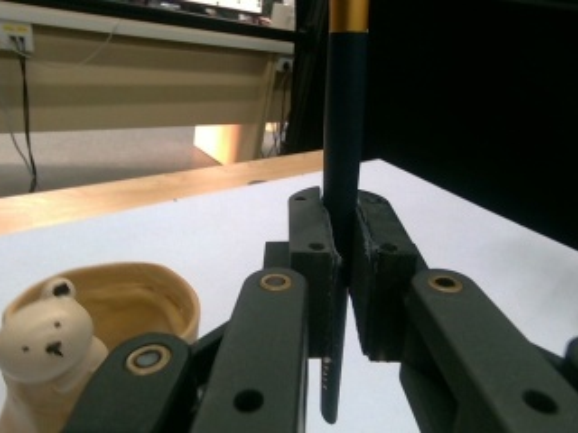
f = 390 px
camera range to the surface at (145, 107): 1528 millimetres.
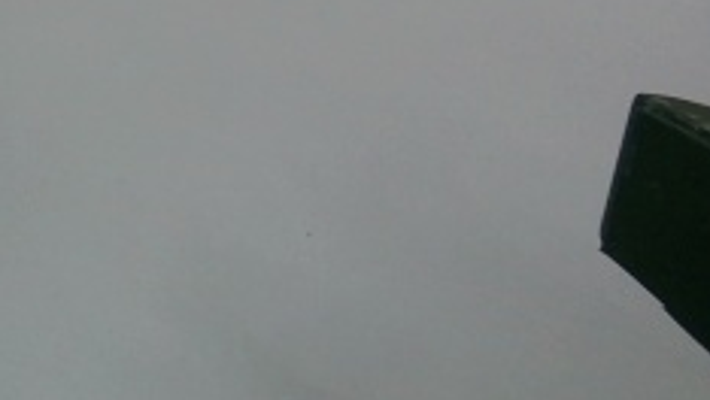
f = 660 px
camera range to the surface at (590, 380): 173 millimetres.
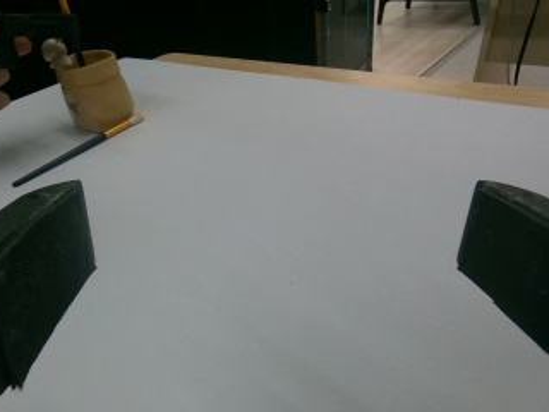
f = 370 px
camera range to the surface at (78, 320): 215 millimetres.
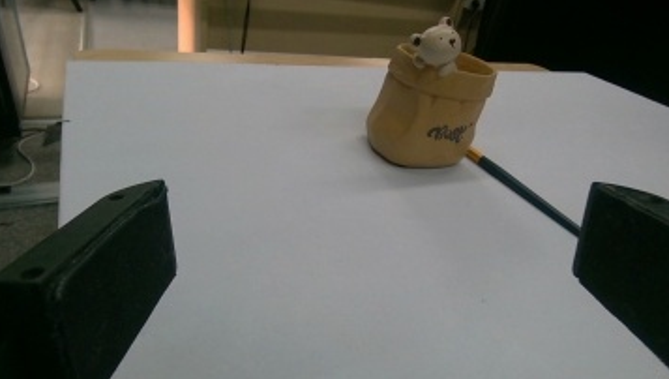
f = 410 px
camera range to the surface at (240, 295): 179 millimetres.
